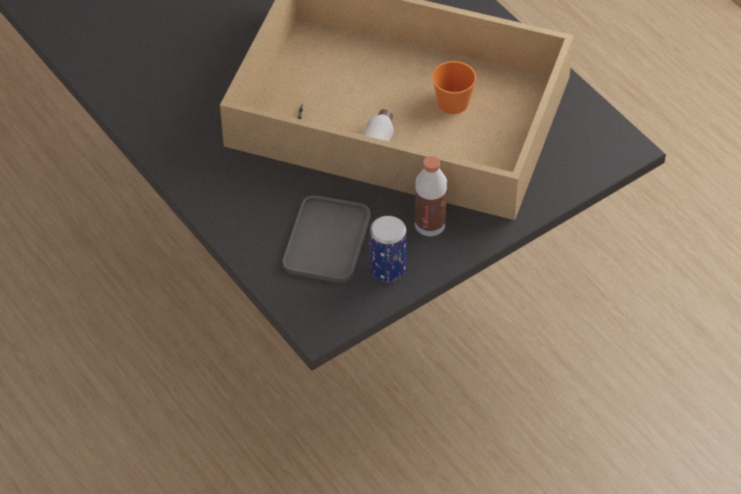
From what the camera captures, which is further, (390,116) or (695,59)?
(695,59)

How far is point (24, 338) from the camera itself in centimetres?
438.3

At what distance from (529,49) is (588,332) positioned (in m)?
0.72

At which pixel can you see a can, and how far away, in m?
(387, 248), 3.625 m

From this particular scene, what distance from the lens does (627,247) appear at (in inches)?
178.56

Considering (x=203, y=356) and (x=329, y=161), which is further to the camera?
(x=203, y=356)

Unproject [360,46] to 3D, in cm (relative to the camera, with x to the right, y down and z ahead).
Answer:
(-2.0, -41.4, 409.1)

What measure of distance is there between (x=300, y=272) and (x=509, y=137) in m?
0.53

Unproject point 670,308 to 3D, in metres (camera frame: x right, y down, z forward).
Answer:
(0.671, 0.137, 4.425)

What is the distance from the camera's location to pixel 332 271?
3.72m

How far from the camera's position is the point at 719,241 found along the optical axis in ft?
14.91

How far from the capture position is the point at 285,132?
12.556 ft

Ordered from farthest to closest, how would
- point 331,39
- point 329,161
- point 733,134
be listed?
point 733,134 → point 331,39 → point 329,161

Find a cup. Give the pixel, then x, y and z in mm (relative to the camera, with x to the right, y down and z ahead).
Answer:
(454, 86), at (169, -325, 3995)

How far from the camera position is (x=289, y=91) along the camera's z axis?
13.164 ft

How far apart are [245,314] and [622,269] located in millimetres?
860

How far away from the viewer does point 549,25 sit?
4.99m

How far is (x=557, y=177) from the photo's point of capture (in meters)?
3.87

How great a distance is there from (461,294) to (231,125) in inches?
32.72
